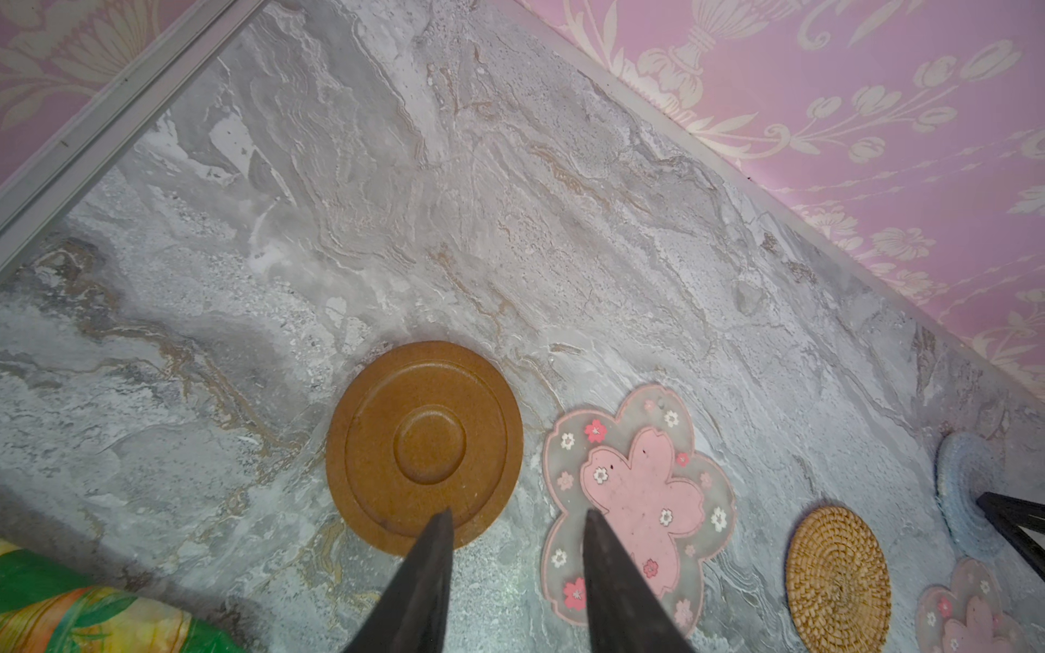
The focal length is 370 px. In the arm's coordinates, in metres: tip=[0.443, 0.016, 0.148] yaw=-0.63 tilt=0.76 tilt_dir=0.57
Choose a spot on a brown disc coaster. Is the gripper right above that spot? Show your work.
Brown disc coaster: pixel (426, 427)
Going straight down, the gripper lands at: (446, 465)
Gap right in the picture ≈ -0.013 m
Gap up in the picture ≈ 0.021 m
Picture right, in the arm's axes = (cos(yaw), sin(yaw)) = (cos(-0.63), sin(-0.63)) = (0.808, -0.589)
Picture up, in the arm's axes = (-sin(yaw), cos(yaw)) = (0.589, 0.808)
Move = gap right × picture right + gap up × picture up = -0.013 × (0.808, -0.589) + 0.021 × (0.589, 0.808) = (0.002, 0.025) m
New position = tip + move = (0.443, 0.016) + (0.002, 0.025) = (0.445, 0.041) m
Distance to move = √(0.002² + 0.025²) = 0.025 m
Lined up (within 0.02 m)? 0.025 ≥ 0.02, so no
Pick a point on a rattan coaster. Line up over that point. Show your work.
Rattan coaster: pixel (840, 597)
Going straight down, the gripper lands at: (446, 465)
Gap right in the picture ≈ 0.303 m
Gap up in the picture ≈ -0.103 m
Picture right, in the arm's axes = (cos(yaw), sin(yaw)) = (cos(-0.63), sin(-0.63)) = (0.808, -0.589)
Picture up, in the arm's axes = (-sin(yaw), cos(yaw)) = (0.589, 0.808)
Move = gap right × picture right + gap up × picture up = 0.303 × (0.808, -0.589) + (-0.103) × (0.589, 0.808) = (0.184, -0.262) m
New position = tip + move = (0.443, 0.016) + (0.184, -0.262) = (0.627, -0.246) m
Distance to move = √(0.184² + (-0.262)²) = 0.320 m
Lined up before the move (within 0.02 m)? 0.320 ≥ 0.02, so no
